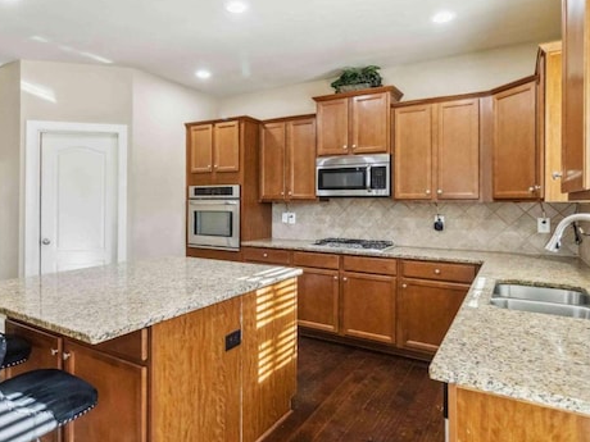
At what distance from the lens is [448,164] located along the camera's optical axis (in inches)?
136

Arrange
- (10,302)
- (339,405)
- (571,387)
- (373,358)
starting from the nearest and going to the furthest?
(571,387), (10,302), (339,405), (373,358)

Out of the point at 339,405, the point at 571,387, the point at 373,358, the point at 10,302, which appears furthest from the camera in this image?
the point at 373,358

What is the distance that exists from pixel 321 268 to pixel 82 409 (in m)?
2.54

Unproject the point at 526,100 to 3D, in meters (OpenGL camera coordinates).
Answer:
(1.64, 0.87, -2.94)

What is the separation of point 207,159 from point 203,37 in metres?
1.47

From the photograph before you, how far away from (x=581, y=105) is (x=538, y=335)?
0.74 metres

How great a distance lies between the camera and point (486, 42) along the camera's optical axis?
3.40 metres

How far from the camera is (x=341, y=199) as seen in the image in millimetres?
4256

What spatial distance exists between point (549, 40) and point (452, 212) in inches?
61.7

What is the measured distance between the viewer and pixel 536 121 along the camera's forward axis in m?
2.84

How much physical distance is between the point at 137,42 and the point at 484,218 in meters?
3.38

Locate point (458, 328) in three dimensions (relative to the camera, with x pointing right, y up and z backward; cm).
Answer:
(56, -37, -141)

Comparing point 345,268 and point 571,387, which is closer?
point 571,387

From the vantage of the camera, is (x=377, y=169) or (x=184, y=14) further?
(x=377, y=169)

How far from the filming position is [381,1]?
267 centimetres

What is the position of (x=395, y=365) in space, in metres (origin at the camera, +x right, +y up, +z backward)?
(0.80, -1.18, -3.29)

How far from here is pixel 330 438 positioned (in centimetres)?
222

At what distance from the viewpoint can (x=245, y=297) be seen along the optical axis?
1.99m

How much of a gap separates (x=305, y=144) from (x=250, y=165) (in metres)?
0.65

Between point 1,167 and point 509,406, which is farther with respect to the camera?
point 1,167

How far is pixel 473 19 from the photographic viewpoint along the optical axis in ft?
9.77

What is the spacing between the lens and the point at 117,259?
3890 mm
